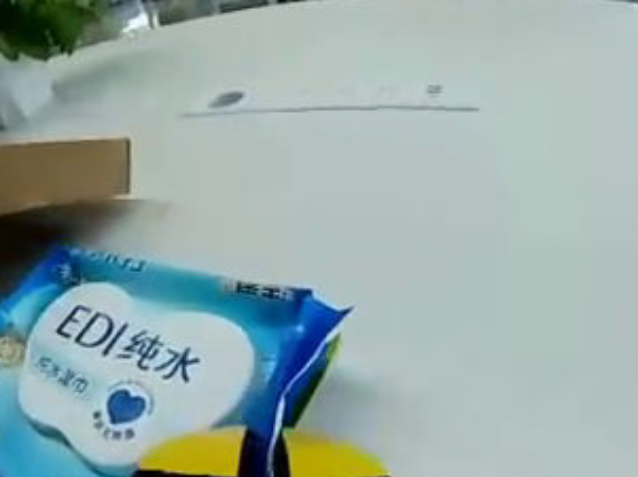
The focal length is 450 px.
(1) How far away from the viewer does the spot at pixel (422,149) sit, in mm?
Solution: approx. 304 millimetres
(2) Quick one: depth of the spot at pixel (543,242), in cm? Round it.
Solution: approx. 21 centimetres
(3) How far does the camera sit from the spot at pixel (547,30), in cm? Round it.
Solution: approx. 50 centimetres
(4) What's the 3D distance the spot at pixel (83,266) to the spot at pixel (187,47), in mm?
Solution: approx. 659 millimetres
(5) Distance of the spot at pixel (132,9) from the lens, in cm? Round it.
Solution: approx. 488 centimetres
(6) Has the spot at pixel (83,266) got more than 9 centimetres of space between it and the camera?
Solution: yep
